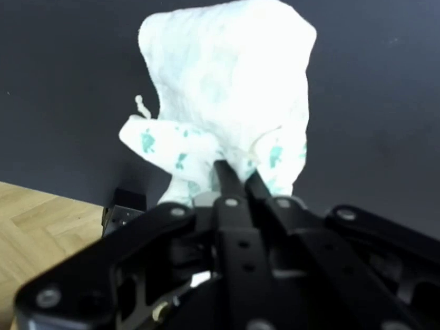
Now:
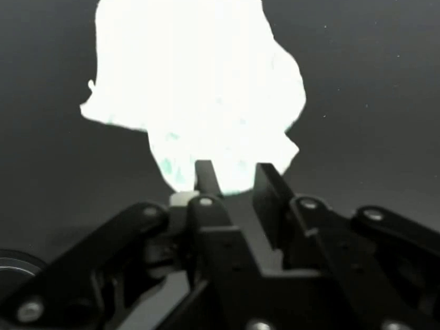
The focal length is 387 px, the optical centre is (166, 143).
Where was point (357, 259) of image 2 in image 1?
on the gripper
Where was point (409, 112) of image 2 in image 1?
[313, 3]
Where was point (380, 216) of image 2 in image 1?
on the gripper
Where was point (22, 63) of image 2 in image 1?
out of view
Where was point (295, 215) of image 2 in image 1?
on the gripper
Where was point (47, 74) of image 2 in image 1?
out of view
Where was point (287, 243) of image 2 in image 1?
on the gripper
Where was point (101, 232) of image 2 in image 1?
on the gripper
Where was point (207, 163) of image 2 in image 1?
moved
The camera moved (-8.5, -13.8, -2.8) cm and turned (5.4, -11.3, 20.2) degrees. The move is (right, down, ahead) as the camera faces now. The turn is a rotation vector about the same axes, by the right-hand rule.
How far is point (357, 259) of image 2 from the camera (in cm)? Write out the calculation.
Same point in image 1: it moves with the camera, so can't triangulate
Estimated depth ~ 9.3 cm
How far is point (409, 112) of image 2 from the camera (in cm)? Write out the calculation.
Same point in image 1: (313, 3)
Lens distortion: small
With the camera's turn undone = (313, 3) rotated by (-5.4, 11.3, -20.2) degrees = (343, -25)
Disparity in y = -25 - 112 = -137 px
Pixels from centre = -25 - 143 = -168 px
Depth = (focal length * move down - pixels from centre * move ahead) / disparity = (387 * (-13.8) - (-168) * (-2.8)) / (-137) = (-5340.6 - 470.4) / (-137) = -5811 / (-137) = 42.4 cm
